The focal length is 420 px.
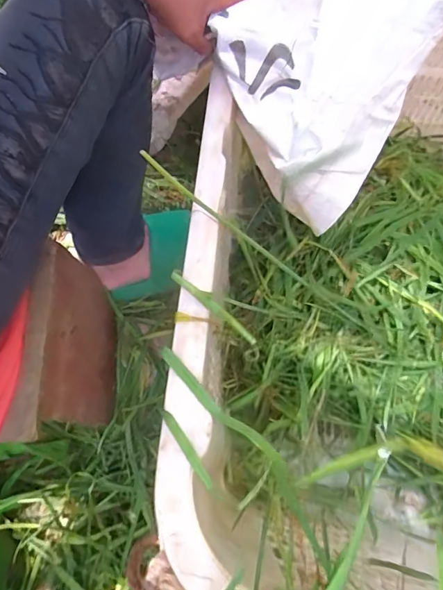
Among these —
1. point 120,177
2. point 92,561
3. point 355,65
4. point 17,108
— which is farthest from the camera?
point 92,561

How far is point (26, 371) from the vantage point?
416 mm

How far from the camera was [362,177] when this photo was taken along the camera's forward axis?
369 mm

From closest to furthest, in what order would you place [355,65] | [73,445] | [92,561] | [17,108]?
[17,108] → [355,65] → [92,561] → [73,445]

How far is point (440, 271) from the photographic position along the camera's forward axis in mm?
569

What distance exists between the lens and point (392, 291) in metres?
0.54

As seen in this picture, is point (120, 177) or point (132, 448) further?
point (132, 448)

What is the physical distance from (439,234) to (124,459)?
51.0 centimetres

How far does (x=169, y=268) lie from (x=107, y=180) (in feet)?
0.69

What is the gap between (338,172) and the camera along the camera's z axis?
0.36 m

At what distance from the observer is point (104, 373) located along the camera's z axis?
598 millimetres

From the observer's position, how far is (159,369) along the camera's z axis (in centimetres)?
64.9

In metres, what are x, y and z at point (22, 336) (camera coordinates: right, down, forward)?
(-0.210, 0.039, 0.422)

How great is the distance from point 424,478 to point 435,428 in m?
0.07

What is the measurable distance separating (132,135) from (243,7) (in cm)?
16.2

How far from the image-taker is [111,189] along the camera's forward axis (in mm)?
468

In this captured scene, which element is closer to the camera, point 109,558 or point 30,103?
point 30,103

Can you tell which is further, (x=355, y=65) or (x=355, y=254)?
(x=355, y=254)

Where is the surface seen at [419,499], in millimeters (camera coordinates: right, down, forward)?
(236, 246, 595)

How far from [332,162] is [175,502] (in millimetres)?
276

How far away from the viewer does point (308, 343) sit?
1.752 ft

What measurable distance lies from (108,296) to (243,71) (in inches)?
15.63

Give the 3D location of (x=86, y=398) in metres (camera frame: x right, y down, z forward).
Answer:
(-0.172, 0.122, 0.521)
